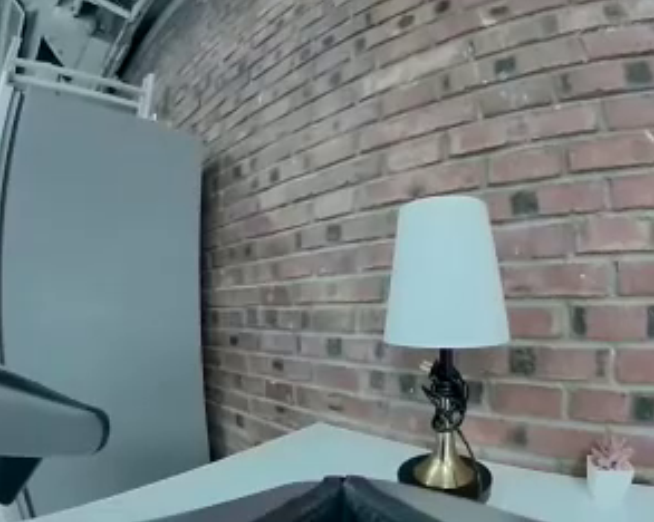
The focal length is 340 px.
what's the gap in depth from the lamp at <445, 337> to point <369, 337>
About 27.2 cm.
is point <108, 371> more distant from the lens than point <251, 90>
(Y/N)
N.
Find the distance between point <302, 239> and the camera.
About 75.2 cm.
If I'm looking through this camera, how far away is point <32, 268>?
About 60.1 cm.
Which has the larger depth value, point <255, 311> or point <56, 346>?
Point <255, 311>.
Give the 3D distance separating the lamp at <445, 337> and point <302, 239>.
About 46.6 cm.
